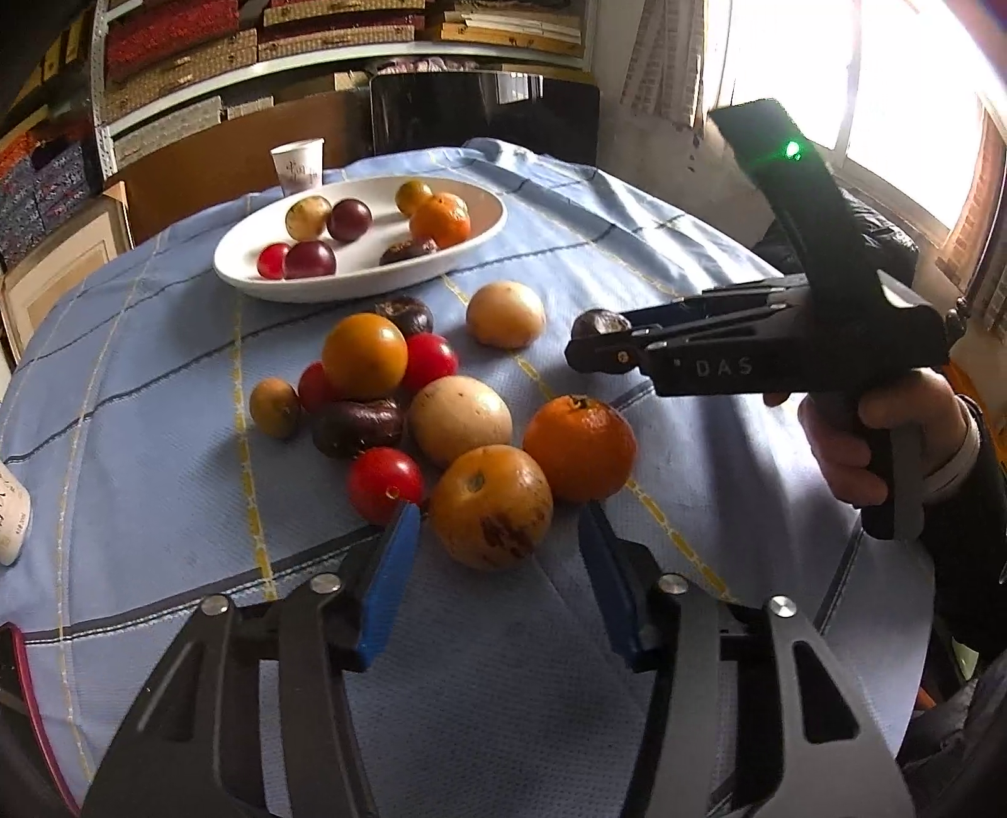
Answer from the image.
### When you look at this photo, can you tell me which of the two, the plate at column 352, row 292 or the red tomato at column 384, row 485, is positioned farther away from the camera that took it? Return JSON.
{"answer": "plate"}

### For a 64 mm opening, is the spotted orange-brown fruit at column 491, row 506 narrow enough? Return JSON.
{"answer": true}

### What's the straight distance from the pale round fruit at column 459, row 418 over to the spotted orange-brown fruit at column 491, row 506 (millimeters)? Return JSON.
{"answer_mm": 46}

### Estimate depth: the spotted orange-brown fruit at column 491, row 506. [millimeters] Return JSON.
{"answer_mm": 118}

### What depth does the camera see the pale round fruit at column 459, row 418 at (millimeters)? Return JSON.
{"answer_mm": 153}

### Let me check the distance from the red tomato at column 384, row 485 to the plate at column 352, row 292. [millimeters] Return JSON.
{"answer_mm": 145}

